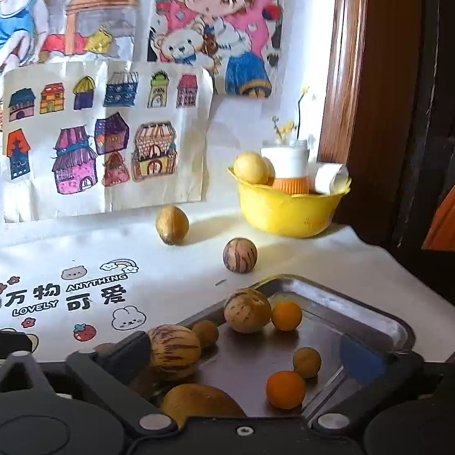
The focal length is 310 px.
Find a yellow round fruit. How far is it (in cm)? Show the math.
Pixel: (249, 167)
Edge pixels: (233, 167), (267, 167)
Size in the image = 267 - 233 = 34 px
Actual size ≈ 5.3 cm
Distance = focal length * actual size / size in the image = 310 * 5.3 / 34 = 48.3 cm
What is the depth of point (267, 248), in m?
0.482
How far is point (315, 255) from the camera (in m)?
0.475
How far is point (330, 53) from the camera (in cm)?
47.2
